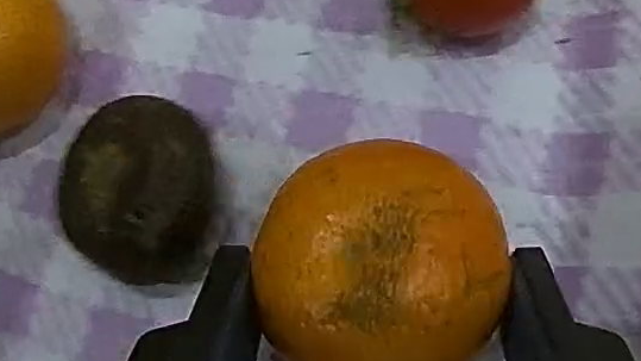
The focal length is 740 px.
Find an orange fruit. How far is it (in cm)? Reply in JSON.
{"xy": [379, 256], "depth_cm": 10.2}
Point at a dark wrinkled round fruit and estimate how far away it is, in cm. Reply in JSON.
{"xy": [142, 170], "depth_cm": 12.1}
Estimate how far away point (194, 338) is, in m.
0.091
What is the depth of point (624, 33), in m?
0.144
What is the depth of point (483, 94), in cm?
14.6
